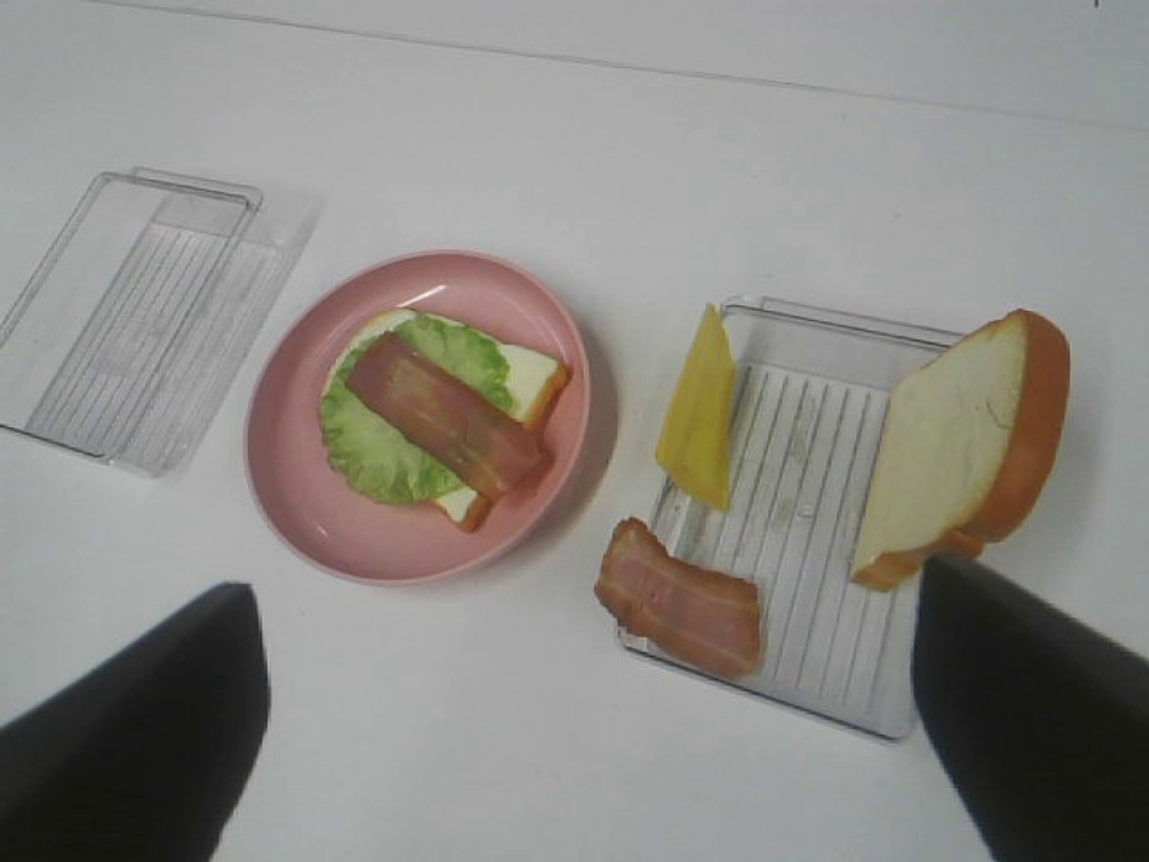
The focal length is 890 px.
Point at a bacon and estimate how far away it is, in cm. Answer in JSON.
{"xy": [701, 611], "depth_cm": 45.0}
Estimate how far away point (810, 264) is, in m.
0.529
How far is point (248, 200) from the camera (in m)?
0.631
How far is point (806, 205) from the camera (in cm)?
54.7
